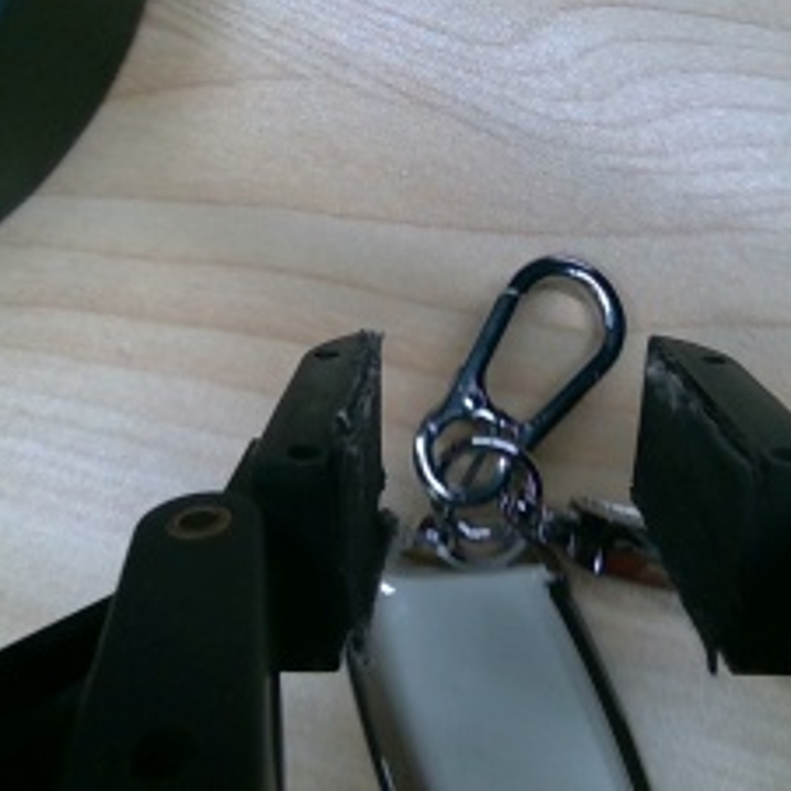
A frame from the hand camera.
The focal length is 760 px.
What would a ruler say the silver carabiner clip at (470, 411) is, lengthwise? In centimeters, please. 4.5 cm
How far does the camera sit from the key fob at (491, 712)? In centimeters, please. 11.8 cm
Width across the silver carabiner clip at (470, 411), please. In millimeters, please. 19 mm
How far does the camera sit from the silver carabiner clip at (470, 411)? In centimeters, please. 12.7 cm
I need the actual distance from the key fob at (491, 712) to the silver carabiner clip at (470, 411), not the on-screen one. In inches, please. 1.9 in
